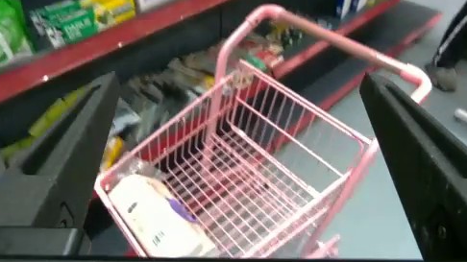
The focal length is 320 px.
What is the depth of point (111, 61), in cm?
104.4
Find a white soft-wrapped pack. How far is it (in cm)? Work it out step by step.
Location: (153, 209)
Edge pixels: (138, 240), (174, 210)
Apparent size = √((174 − 138)² + (240 − 210)²) = 47 px
Physical size ≈ 7.7 cm
Depth = focal length × physical size / apparent size = 320 × 7.7 / 47 = 52.4 cm
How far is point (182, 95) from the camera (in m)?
1.045
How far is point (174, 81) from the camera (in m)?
1.106
